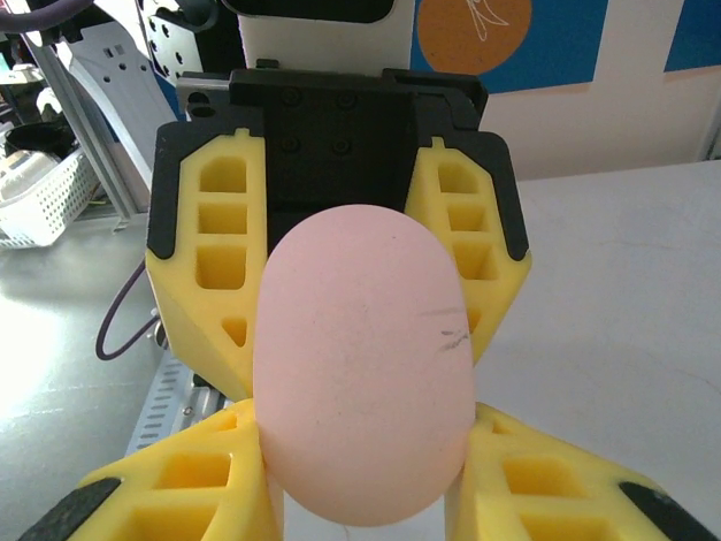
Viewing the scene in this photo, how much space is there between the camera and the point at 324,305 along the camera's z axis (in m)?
0.08

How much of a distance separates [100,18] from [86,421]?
1.279 ft

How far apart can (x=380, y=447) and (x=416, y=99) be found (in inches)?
3.82

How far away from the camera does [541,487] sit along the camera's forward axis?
6.8 centimetres

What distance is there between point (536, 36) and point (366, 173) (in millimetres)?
641

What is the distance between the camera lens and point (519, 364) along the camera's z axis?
1.509 ft

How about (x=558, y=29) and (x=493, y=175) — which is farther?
(x=558, y=29)

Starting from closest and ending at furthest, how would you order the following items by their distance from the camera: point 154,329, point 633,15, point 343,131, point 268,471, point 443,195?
point 268,471, point 443,195, point 343,131, point 154,329, point 633,15

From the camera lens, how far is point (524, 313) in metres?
0.51

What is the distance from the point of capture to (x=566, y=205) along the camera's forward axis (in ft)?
2.19

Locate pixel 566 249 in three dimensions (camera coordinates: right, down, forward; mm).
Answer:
(270, -28, 590)

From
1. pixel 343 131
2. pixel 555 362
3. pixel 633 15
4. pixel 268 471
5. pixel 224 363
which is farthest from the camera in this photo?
pixel 633 15

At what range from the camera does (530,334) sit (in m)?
0.49

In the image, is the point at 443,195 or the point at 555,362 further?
the point at 555,362

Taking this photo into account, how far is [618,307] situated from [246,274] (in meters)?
0.52

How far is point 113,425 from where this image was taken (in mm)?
465

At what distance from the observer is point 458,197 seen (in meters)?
0.11

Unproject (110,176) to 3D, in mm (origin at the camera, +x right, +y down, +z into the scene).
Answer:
(-404, -152, 726)

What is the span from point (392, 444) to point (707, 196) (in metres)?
0.77

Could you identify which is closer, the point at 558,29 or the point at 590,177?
the point at 558,29

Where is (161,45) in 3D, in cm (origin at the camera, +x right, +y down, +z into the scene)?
(-10.8, -12.3, 24.4)

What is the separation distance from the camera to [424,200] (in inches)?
4.46

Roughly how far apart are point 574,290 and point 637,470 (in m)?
0.22
